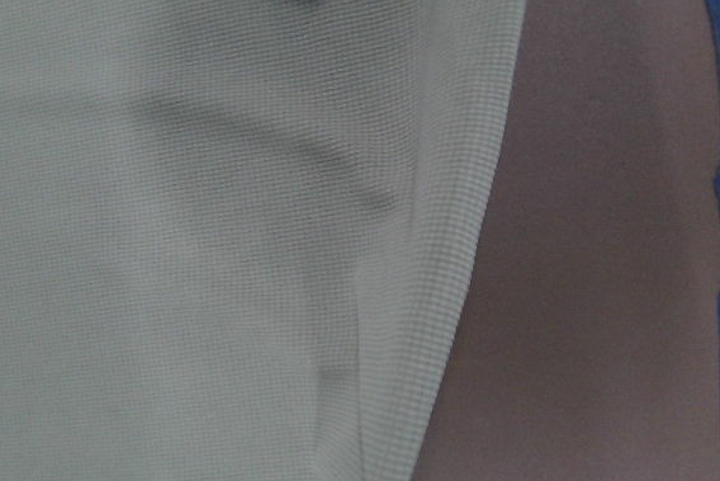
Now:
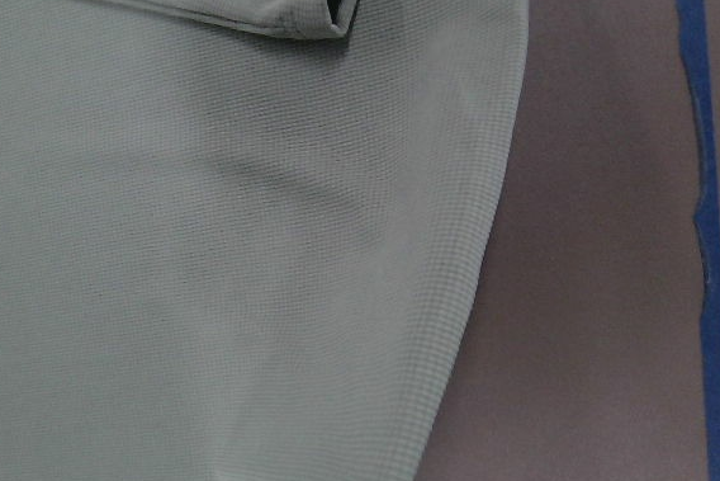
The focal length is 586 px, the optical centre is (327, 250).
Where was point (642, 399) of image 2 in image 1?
[652, 386]
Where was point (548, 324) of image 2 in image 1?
[550, 300]
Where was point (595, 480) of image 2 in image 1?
[597, 476]
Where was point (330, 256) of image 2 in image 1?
[308, 220]
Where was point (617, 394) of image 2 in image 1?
[625, 380]
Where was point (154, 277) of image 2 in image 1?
[107, 239]
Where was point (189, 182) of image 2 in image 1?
[150, 131]
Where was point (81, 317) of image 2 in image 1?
[23, 284]
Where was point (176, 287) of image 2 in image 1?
[132, 251]
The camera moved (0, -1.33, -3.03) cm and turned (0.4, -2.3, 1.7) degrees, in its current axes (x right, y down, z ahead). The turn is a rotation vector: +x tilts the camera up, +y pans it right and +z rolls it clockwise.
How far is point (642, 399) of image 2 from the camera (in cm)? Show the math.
Match in image 1: (652, 386)
Lens distortion: small
Without the rotation = (652, 386) rotated by (-0.4, 2.3, -1.7) degrees = (688, 383)
Shift in x = 688 - 642 = 46 px
Pixels from centre = 688 - 327 = 361 px
Depth = (focal length * move right - pixels from centre * move ahead) / shift = (586 * 0 - 361 * (-3.03)) / 46 = (0 - (-1093.83)) / 46 = 1093.83 / 46 = 23.8 cm
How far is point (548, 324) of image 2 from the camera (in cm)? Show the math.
Match in image 1: (550, 300)
Lens distortion: small
Without the rotation = (550, 300) rotated by (-0.4, 2.3, -1.7) degrees = (579, 298)
Shift in x = 579 - 548 = 31 px
Pixels from centre = 579 - 327 = 252 px
Depth = (focal length * move right - pixels from centre * move ahead) / shift = (586 * 0 - 252 * (-3.03)) / 31 = (0 - (-763.56)) / 31 = 763.56 / 31 = 24.6 cm
